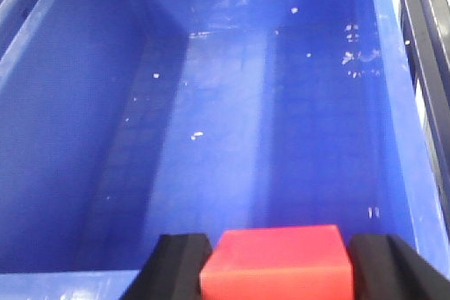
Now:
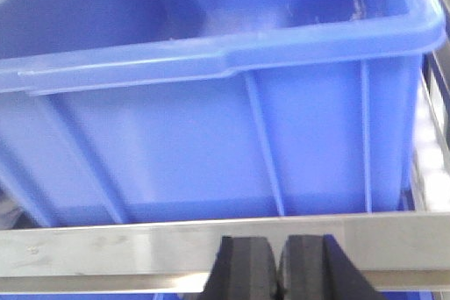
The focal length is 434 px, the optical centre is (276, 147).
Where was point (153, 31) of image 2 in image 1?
[135, 66]
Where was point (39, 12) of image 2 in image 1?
[20, 122]
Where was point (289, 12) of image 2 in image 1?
[279, 40]
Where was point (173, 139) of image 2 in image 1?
out of view
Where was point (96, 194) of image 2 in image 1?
out of view
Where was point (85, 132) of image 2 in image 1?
out of view
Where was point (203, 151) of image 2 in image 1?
out of view
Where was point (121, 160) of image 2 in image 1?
out of view
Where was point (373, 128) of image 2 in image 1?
out of view
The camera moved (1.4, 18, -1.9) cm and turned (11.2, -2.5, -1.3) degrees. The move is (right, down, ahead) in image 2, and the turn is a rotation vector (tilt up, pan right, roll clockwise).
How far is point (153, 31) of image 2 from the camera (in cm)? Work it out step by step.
Same point in image 1: (135, 66)
Lens distortion: small
With the camera's turn undone = (135, 66) rotated by (-11.2, 2.5, 1.3) degrees = (159, 149)
Parallax in y = 149 - 31 = 118 px
Pixels from centre = 149 - 147 = 2 px
Depth = (focal length * move down - pixels from centre * move ahead) / parallax = (434 * 18 - 2 * (-1.9)) / 118 = (7812 - (-3.8)) / 118 = 7815.8 / 118 = 66.2 cm
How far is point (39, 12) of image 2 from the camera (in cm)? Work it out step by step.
Same point in image 1: (20, 122)
Lens distortion: small
With the camera's turn undone = (20, 122) rotated by (-11.2, 2.5, 1.3) degrees = (43, 201)
Parallax in y = 201 - 12 = 189 px
Pixels from centre = 201 - 147 = 54 px
Depth = (focal length * move down - pixels from centre * move ahead) / parallax = (434 * 18 - 54 * (-1.9)) / 189 = (7812 - (-102.6)) / 189 = 7914.6 / 189 = 41.9 cm
